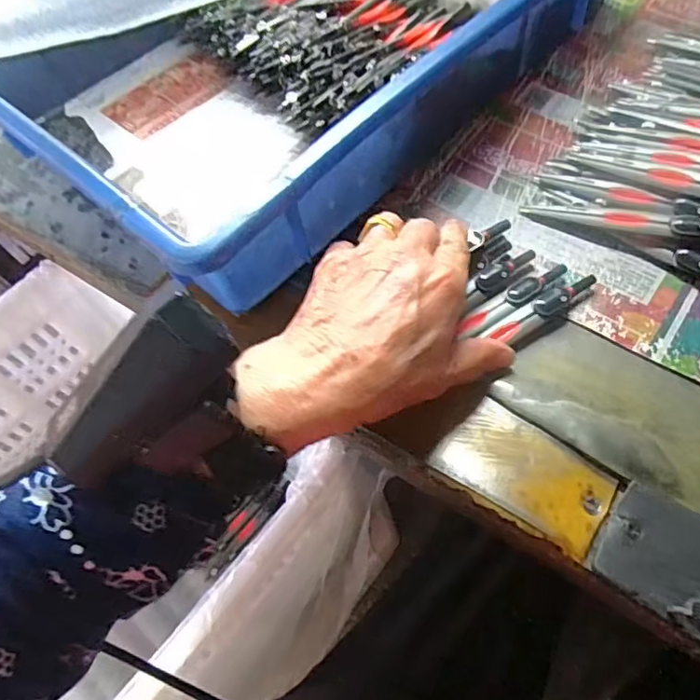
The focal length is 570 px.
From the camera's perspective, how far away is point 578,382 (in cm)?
29.3

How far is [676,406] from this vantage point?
0.280m

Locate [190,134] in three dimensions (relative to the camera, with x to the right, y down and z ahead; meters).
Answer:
(-0.113, -0.157, 0.432)

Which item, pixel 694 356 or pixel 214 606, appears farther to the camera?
pixel 214 606

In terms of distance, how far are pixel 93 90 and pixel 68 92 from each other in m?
0.019

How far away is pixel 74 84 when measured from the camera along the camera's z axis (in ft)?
1.502

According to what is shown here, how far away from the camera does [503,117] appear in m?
0.405

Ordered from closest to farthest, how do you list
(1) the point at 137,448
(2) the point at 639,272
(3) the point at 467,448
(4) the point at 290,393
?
1. (1) the point at 137,448
2. (4) the point at 290,393
3. (3) the point at 467,448
4. (2) the point at 639,272

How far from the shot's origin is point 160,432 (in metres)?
0.204

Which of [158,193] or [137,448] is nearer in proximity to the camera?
[137,448]

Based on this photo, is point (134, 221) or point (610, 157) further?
point (610, 157)

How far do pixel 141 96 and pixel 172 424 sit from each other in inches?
13.77

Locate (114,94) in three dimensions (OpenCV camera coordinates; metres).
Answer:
(-0.178, -0.198, 0.465)

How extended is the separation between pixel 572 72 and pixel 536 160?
9.9 centimetres

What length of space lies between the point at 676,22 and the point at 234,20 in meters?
0.347

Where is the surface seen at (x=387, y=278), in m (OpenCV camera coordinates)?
(0.018, -0.032, 0.255)

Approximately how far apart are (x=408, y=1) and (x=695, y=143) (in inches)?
8.58

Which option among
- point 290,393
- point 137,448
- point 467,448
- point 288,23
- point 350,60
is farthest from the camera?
point 288,23

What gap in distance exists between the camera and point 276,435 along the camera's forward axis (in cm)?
22.7

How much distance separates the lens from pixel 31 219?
41.2 cm

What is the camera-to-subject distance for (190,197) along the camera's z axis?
40.0 centimetres

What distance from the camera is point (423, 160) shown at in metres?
0.389

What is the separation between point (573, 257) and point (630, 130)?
0.103 m
